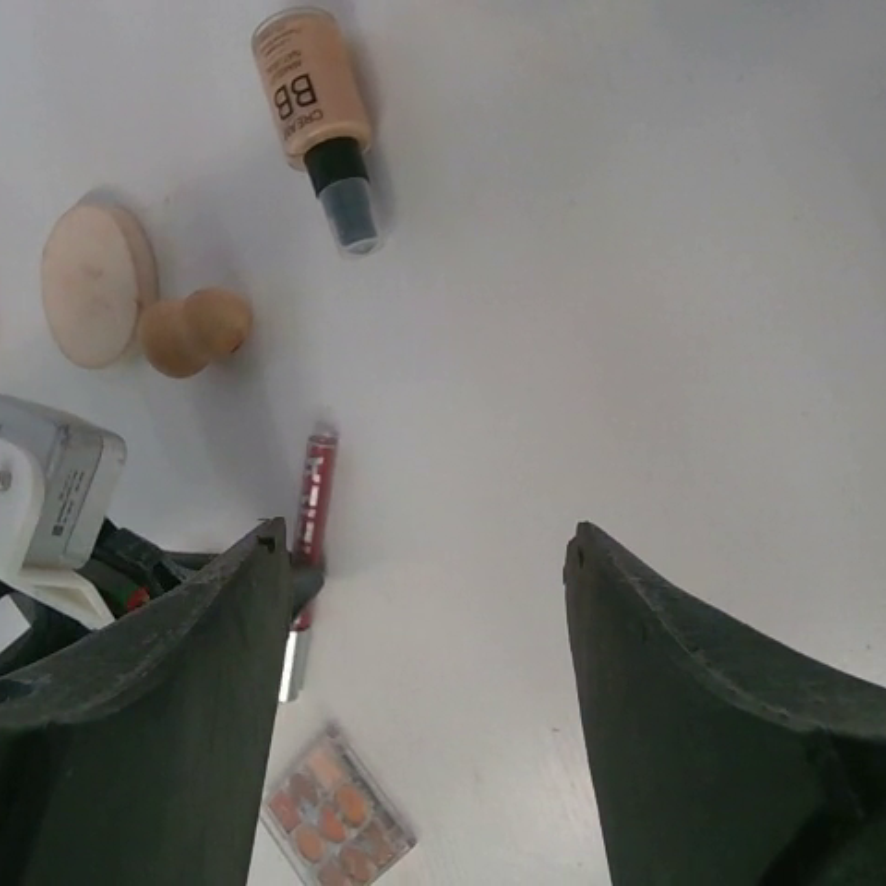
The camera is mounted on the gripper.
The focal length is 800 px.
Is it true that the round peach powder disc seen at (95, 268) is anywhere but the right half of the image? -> yes
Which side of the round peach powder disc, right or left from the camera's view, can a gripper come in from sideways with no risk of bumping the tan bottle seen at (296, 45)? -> left
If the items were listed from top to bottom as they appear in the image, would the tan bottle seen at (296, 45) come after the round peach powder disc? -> no
